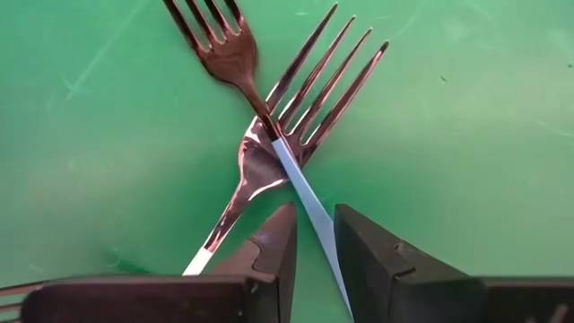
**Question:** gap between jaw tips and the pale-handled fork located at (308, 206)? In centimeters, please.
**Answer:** approximately 0.8 cm

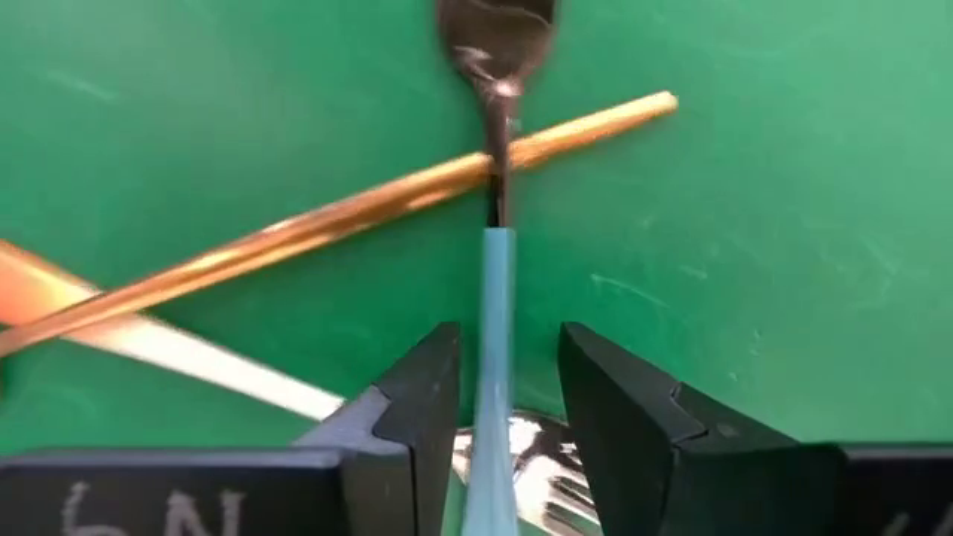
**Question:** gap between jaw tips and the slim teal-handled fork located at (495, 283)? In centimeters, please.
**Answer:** approximately 1.6 cm

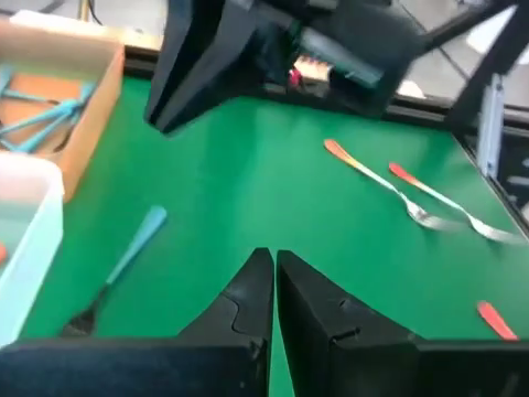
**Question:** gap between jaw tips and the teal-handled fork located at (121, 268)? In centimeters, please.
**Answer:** approximately 22.6 cm

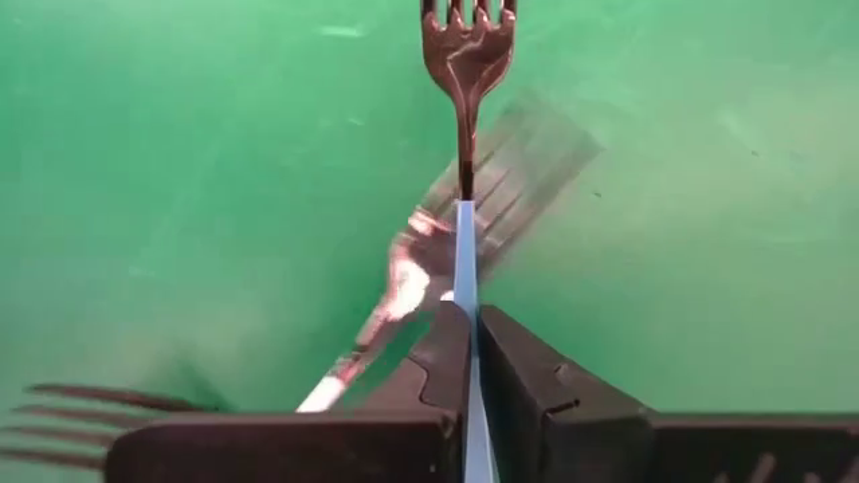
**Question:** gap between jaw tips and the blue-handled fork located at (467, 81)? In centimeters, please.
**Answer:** approximately 5.8 cm

